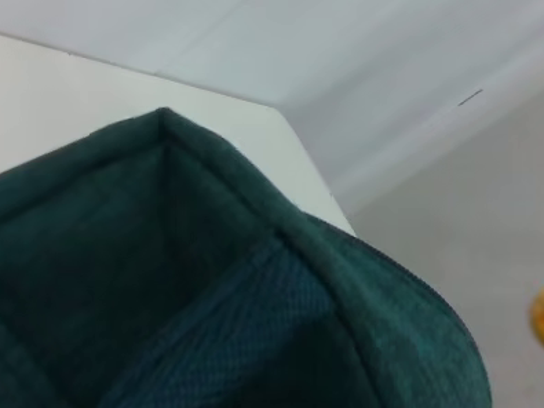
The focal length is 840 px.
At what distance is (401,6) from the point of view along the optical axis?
2.570 feet

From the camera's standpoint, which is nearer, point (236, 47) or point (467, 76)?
point (236, 47)

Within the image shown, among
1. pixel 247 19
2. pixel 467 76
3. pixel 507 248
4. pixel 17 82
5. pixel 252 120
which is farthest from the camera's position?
pixel 507 248

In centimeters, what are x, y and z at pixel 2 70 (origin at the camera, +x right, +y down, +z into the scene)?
(-16.1, -7.9, 49.7)

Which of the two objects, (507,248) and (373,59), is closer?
(373,59)

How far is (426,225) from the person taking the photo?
1.499 metres

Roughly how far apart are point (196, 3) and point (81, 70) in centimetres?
9.3

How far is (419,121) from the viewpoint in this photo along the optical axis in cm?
121.2

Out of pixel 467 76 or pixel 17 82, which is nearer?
pixel 17 82

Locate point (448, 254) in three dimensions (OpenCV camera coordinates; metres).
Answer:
(0.309, 0.089, 1.491)

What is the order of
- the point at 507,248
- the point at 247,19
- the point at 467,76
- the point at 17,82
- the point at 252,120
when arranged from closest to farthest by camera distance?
the point at 17,82 < the point at 247,19 < the point at 252,120 < the point at 467,76 < the point at 507,248

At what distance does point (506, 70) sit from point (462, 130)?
20.7 cm

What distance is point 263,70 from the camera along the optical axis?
0.762 m

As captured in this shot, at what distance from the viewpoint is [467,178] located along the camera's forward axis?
4.836 feet

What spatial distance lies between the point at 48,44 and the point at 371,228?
104.6cm

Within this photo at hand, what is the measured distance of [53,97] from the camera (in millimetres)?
531

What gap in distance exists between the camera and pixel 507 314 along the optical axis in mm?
1464

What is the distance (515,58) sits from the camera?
1155mm

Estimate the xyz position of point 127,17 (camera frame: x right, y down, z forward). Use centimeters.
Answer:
(-9.7, -12.5, 56.2)

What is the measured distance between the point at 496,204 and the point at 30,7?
3.630 feet

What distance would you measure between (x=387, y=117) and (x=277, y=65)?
0.371m

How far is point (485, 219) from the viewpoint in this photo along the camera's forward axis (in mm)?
1470

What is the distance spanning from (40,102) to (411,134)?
2.696 feet
